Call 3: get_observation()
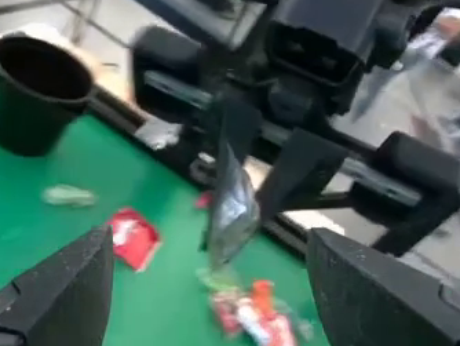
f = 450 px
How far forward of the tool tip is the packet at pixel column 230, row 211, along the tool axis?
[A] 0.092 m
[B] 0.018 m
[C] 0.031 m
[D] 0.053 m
A

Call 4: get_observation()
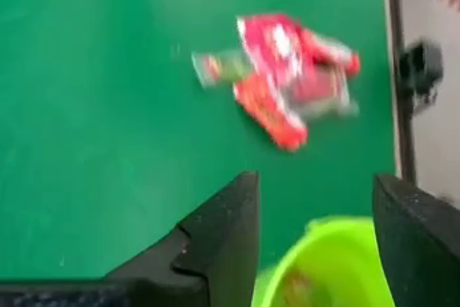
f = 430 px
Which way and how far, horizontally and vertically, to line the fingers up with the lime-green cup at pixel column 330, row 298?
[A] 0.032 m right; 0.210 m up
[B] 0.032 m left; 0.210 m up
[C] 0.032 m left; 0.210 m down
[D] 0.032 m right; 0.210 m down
D

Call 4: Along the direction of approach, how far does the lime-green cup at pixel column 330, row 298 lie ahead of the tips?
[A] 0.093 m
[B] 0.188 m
B

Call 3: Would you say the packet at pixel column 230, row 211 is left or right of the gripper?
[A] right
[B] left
A

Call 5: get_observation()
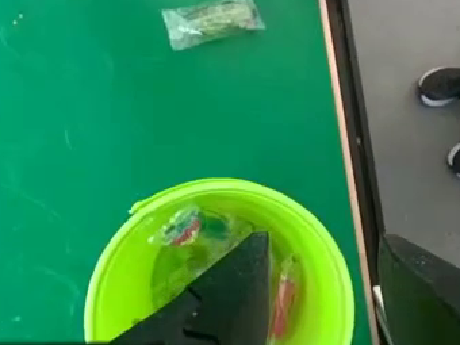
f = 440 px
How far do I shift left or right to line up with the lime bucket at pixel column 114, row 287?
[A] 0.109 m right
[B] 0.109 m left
B

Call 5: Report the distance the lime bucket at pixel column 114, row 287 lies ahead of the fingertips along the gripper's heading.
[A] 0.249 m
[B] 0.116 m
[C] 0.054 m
B

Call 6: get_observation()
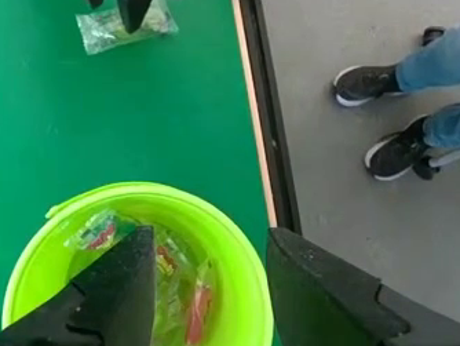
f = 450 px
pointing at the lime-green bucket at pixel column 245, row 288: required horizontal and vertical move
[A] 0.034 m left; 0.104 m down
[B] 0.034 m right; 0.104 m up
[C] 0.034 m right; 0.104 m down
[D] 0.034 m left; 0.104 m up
C

